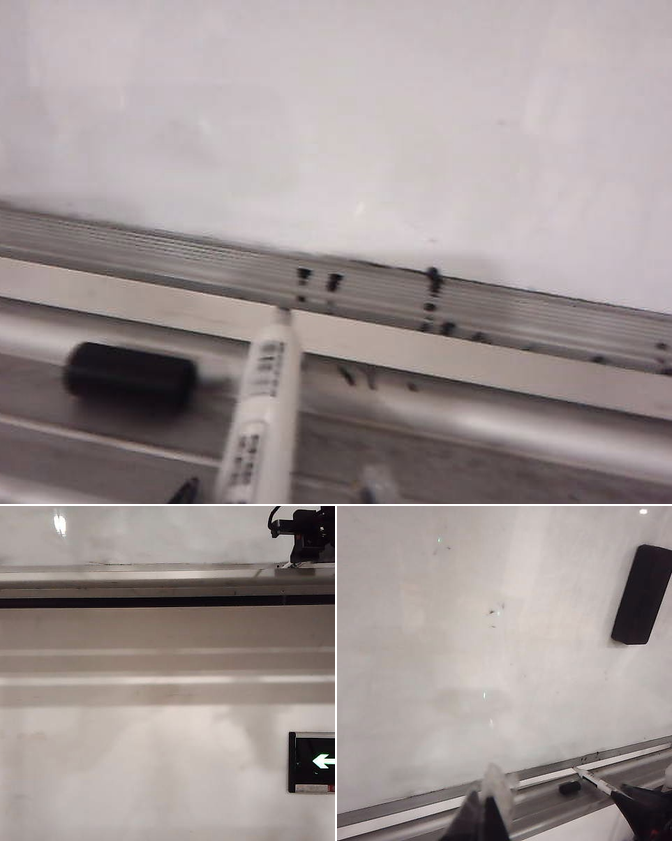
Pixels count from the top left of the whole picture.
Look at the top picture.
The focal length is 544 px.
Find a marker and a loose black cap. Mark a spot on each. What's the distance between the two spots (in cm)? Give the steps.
Marker: pixel (256, 462), depth: about 9.8 cm
Loose black cap: pixel (131, 372), depth: about 15.0 cm
Difference across the image: about 4.1 cm
Depth difference = 15.0 - 9.8 = 5.2 cm
Distance = sqrt(difference across the image^2 + depth difference^2) = sqrt(4.1^2 + 5.2^2) = 6.6 cm
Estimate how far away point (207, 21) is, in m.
0.13
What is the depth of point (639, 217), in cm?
13.7
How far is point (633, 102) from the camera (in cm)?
12.4
